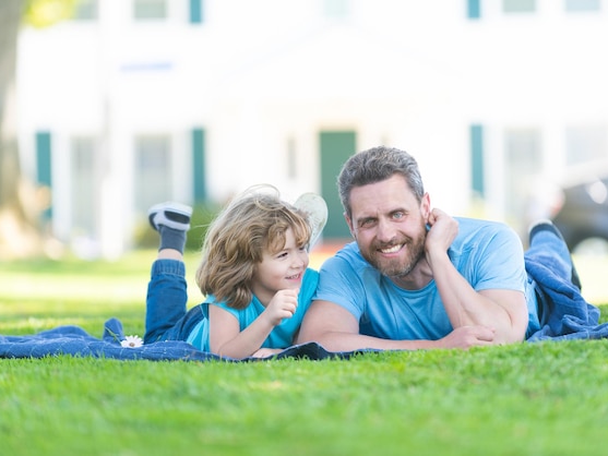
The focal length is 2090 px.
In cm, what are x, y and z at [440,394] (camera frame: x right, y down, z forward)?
(49, 60, 751)

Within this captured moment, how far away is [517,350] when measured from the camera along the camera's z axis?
9104mm

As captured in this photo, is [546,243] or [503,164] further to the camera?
[503,164]

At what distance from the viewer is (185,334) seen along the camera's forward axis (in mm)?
12191

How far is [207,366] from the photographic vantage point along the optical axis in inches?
360

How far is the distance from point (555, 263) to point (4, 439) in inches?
281

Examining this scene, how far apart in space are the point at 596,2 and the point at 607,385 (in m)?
31.5

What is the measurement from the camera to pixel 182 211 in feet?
45.0

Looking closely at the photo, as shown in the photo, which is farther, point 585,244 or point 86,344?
point 585,244

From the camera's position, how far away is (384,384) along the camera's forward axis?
25.9 ft

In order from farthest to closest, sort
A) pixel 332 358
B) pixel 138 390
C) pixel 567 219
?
1. pixel 567 219
2. pixel 332 358
3. pixel 138 390

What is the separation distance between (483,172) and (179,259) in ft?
83.3

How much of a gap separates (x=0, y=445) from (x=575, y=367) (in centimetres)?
292

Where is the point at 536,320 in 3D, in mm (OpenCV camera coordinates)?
(1251, 496, 11251)

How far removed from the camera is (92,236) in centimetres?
4012

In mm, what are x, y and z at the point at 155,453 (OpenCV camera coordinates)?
(-427, 649, 6022)

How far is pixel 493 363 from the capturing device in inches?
336

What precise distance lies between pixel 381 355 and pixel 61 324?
233 inches

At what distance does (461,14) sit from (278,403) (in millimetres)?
31826

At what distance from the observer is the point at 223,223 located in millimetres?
10917

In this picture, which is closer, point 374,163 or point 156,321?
point 374,163

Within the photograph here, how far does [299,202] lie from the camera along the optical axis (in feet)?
39.6

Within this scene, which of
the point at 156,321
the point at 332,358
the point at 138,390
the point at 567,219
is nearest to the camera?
the point at 138,390
